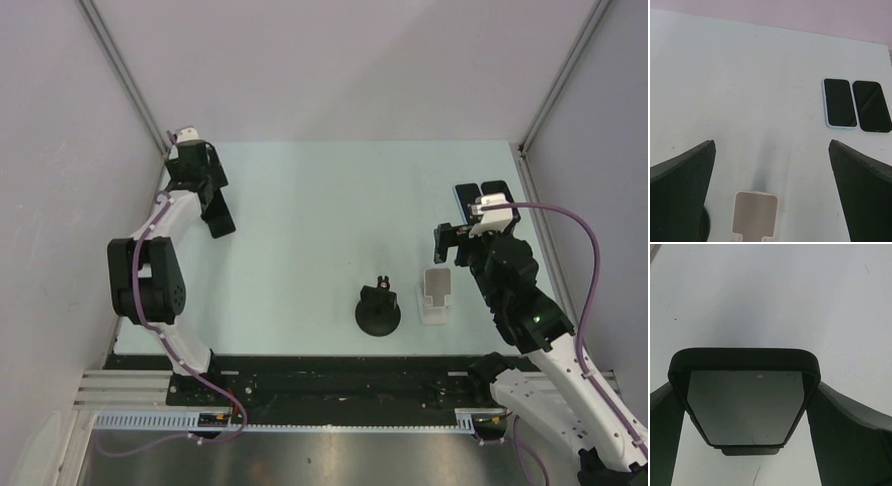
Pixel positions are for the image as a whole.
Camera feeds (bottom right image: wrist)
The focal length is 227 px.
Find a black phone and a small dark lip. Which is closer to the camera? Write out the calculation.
Black phone: pixel (744, 408), depth ≈ 13.9 cm
Small dark lip: pixel (752, 452), depth ≈ 26.5 cm
Depths: 13.9 < 26.5
Closer to the camera: black phone
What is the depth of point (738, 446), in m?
0.215
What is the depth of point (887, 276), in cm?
30.6
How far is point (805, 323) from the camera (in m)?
0.296
